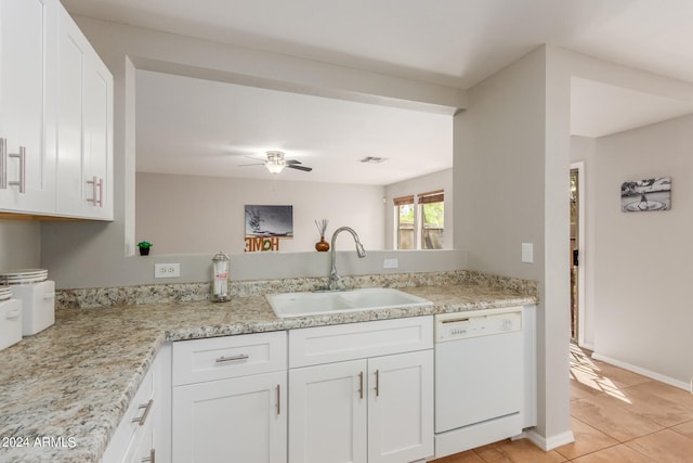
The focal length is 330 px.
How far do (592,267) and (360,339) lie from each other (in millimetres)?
2957

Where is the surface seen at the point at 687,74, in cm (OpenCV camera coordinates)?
(234, -108, 228)

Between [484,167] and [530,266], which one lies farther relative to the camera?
[484,167]

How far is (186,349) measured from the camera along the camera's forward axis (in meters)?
1.32

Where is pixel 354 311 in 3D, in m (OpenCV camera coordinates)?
(0.04, 0.38, 1.58)

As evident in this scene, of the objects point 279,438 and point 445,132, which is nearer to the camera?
point 279,438

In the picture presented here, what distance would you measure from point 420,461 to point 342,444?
1.63 ft

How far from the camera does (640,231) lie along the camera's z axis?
115 inches

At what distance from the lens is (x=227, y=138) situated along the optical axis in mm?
3764

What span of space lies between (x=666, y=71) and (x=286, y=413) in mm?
3151

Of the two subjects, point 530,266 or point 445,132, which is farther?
point 445,132

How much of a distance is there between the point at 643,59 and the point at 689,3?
1.85 feet

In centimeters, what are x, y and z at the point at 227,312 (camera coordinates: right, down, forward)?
(-56, 39, 158)

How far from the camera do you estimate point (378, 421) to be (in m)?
1.60

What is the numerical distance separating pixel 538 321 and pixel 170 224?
599 cm

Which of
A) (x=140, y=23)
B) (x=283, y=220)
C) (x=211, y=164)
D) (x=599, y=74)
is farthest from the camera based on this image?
(x=283, y=220)

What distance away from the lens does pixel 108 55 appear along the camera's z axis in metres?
1.72

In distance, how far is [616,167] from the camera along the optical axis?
3082mm

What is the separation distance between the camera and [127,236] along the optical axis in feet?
5.83

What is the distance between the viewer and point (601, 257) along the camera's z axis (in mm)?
3215

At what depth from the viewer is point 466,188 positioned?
8.46 ft

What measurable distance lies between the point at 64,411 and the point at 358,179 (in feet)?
20.6

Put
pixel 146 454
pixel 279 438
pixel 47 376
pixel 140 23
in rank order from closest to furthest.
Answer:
pixel 47 376 < pixel 146 454 < pixel 279 438 < pixel 140 23
